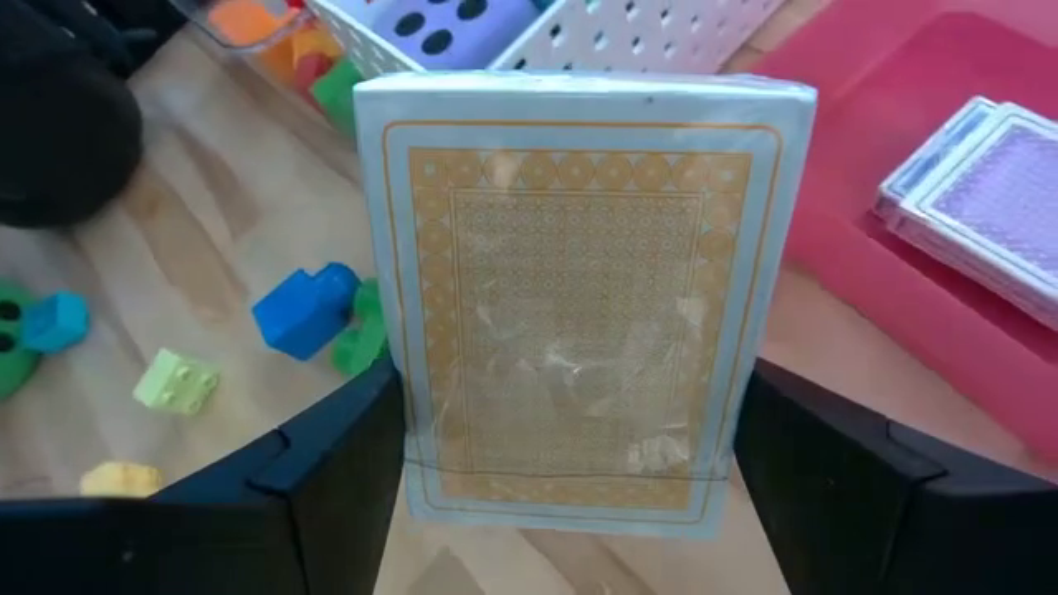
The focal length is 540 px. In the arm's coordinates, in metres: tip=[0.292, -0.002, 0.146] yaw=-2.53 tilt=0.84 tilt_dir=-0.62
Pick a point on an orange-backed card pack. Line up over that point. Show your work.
Orange-backed card pack: at (571, 296)
Going straight down, the gripper lands at: (580, 385)
Error right in the image ≈ 0.006 m
Error up in the image ≈ 0.008 m
Image right, in the arm's axes = (cos(yaw), sin(yaw)) = (cos(-2.53), sin(-2.53)) = (-0.819, -0.574)
Image up, in the arm's axes = (-sin(yaw), cos(yaw)) = (0.574, -0.819)
Move = error right × image right + error up × image up = 0.006 × (-0.819, -0.574) + 0.008 × (0.574, -0.819) = (0.000, -0.010) m
New position = tip + move = (0.292, -0.002) + (0.000, -0.010) = (0.292, -0.012) m
Length of the move = √(0.000² + (-0.010)²) = 0.010 m
Lined up already (within 0.02 m)? 0.010 < 0.02, so yes
